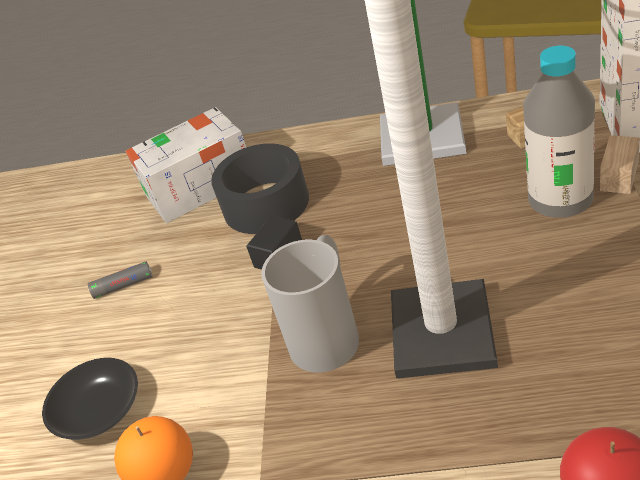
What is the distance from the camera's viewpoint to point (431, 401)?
0.676 meters

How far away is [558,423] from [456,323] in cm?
12.3

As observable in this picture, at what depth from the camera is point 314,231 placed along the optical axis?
34.15 inches

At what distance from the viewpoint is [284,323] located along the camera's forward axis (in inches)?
27.28

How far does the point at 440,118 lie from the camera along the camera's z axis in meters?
0.946

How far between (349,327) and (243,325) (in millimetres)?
127

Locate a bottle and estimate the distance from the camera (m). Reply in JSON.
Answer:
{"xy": [559, 137], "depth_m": 0.741}

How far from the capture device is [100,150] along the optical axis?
2561 mm

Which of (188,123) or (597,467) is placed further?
(188,123)

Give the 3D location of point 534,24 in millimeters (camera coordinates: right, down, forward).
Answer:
(442, -444, 1681)

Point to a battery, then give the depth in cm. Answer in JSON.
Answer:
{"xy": [120, 280], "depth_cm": 85.5}

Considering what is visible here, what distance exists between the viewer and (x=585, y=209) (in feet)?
2.641

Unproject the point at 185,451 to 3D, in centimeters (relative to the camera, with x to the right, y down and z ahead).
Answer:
(-10.7, 16.8, 64.9)

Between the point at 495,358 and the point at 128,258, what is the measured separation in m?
0.429

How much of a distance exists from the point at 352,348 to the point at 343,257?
0.130 meters

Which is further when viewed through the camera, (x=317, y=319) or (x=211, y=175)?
(x=211, y=175)

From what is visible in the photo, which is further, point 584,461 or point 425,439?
point 425,439

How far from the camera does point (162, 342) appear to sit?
2.609ft

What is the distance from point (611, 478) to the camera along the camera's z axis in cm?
53.3
